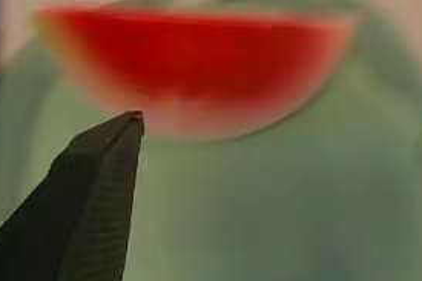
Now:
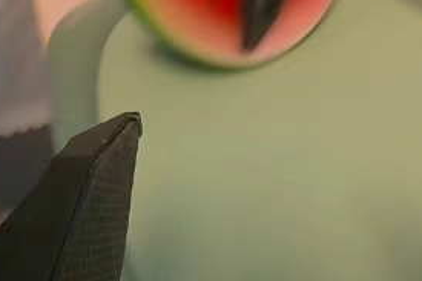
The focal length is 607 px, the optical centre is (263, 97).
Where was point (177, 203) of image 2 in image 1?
out of view
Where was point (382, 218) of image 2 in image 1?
out of view
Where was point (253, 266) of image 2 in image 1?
out of view
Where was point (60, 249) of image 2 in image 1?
on the gripper
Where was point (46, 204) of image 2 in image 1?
on the gripper
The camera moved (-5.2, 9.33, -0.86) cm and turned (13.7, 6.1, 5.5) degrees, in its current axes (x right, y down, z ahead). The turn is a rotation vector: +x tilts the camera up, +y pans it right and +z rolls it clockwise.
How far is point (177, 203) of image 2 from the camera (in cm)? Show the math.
Match in image 1: out of view, so can't triangulate
Depth ≈ 19.9 cm
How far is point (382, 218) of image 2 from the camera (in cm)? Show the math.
Match in image 1: out of view, so can't triangulate
Depth ≈ 20.0 cm
